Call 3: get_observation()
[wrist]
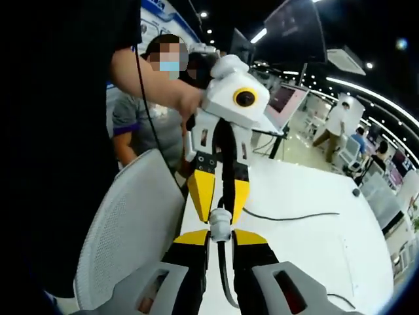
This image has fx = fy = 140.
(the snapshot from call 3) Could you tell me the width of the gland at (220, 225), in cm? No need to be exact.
2
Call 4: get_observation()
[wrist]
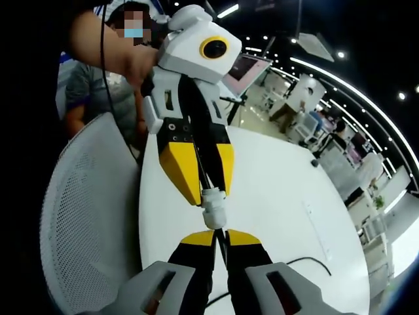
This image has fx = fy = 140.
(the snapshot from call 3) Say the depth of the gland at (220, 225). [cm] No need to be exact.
11
